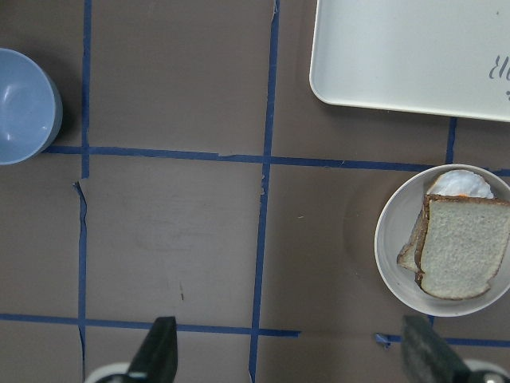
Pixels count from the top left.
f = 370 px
Hey, can you tell whether the plate seen at (399, 215) is left or right of the gripper in this picture?
Right
is the robot's hand on the left or right of the bread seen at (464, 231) in this shot?
Left
